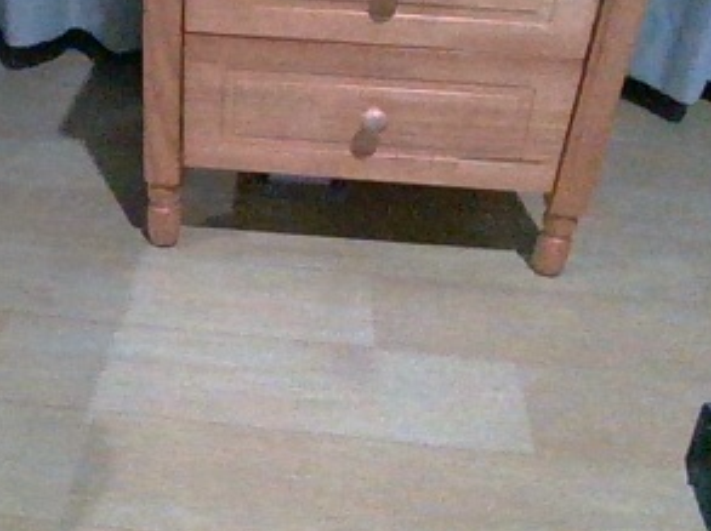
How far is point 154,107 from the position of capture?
921 mm

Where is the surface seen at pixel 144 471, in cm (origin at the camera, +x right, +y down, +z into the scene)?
(-16.6, 16.2, 75.4)

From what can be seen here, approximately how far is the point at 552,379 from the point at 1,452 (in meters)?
0.49

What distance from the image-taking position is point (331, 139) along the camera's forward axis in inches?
37.65

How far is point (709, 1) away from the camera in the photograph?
4.202 feet

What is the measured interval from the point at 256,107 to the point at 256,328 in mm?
213

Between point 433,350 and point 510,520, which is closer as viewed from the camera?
point 510,520

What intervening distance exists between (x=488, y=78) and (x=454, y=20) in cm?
6.7

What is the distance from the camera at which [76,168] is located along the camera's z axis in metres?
1.14

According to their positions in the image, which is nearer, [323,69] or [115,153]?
[323,69]

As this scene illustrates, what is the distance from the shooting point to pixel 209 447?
0.79 metres

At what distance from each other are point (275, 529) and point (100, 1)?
813 mm

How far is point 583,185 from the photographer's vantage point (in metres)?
0.99

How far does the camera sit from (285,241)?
1055 millimetres

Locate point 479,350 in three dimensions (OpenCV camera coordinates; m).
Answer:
(0.113, 0.079, 0.935)

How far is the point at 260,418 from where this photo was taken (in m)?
0.82

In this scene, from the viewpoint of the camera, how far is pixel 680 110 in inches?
57.07

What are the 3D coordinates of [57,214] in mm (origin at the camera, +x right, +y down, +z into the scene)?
(-333, -57, 1050)

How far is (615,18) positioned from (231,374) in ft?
1.53

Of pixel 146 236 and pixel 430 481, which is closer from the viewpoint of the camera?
pixel 430 481

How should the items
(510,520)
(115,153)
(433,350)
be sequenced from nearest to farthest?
(510,520) → (433,350) → (115,153)

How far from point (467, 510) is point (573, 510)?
8.3 centimetres

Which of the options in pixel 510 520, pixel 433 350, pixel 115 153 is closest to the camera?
pixel 510 520
